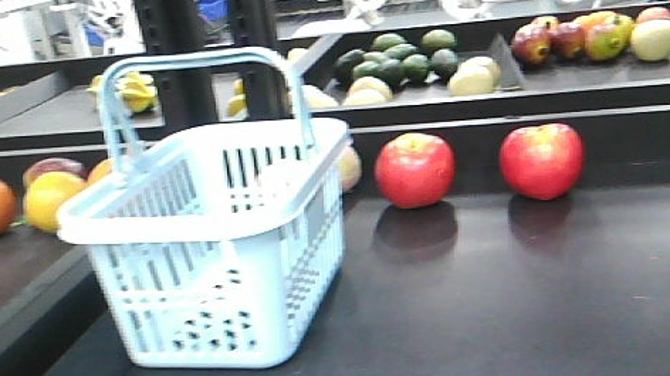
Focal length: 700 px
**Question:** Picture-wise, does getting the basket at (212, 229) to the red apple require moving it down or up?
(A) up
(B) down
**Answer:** (A) up

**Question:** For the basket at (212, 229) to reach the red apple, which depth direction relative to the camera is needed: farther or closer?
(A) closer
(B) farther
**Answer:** (B) farther

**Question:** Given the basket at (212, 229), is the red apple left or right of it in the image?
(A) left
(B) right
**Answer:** (B) right

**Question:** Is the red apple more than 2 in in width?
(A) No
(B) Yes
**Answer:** (B) Yes

